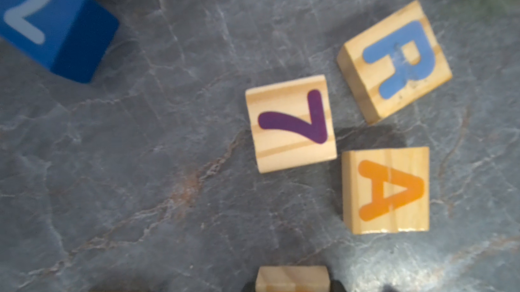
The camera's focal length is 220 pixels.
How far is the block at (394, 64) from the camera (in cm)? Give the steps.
True size ≈ 2.9 cm
Opposite edges: (372, 26), (415, 99)
Apparent size = sqrt((415 - 372)^2 + (99 - 26)^2) = 85 px
Depth = focal length * true size / apparent size = 220 * 2.9 / 85 = 7.5 cm
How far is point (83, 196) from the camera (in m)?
0.094
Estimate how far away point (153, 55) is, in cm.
8.9
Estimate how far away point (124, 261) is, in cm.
9.6
